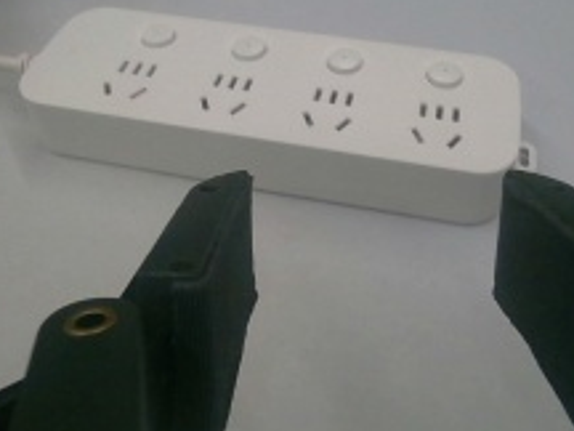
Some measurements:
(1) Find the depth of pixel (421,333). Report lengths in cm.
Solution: Roughly 20.1 cm from the viewpoint.
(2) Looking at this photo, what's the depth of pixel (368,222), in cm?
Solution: The depth is 22.9 cm.
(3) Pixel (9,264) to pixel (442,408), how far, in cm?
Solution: Straight line: 16.5 cm.
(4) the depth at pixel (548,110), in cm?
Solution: Approximately 26.2 cm.
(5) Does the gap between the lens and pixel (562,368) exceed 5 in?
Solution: no
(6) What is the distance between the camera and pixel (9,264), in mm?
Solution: 224 mm from the camera.
